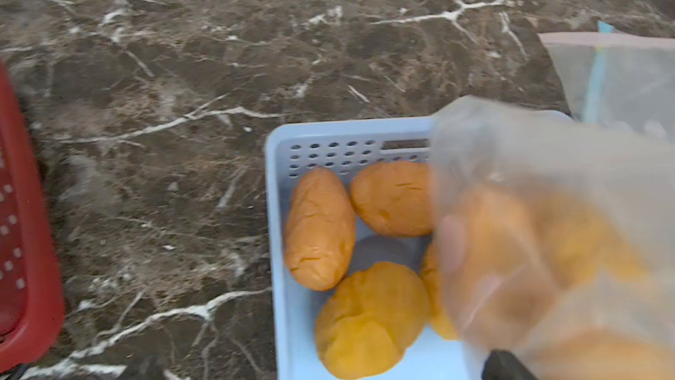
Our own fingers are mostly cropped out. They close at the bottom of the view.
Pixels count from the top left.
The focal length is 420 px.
Question: The distance from the gripper fingertips to the potato seen at (319, 227) is what? Measure in mm. Tell me briefly.
Answer: My estimate: 213mm.

